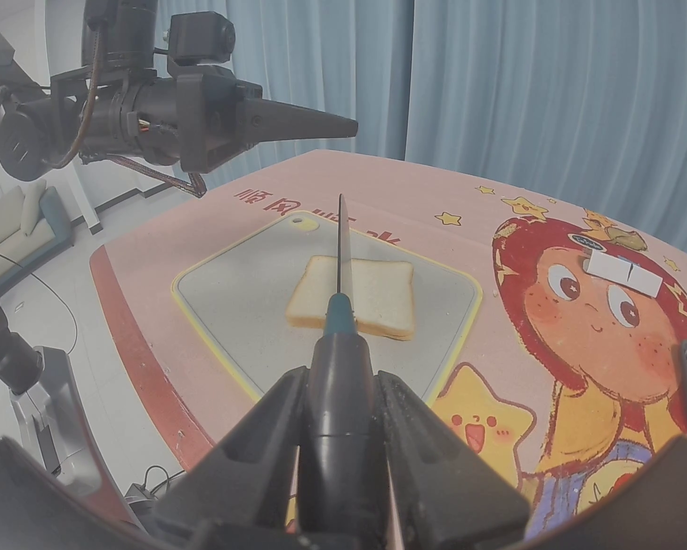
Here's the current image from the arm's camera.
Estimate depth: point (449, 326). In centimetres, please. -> About 18.2 centimetres.
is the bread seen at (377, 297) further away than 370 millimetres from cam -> No.
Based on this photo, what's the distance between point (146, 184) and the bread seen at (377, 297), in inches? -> About 138.7 inches.
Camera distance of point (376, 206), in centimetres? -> About 34.1 centimetres.
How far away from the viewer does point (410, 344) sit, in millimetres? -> About 173 millimetres.
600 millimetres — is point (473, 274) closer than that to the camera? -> Yes.
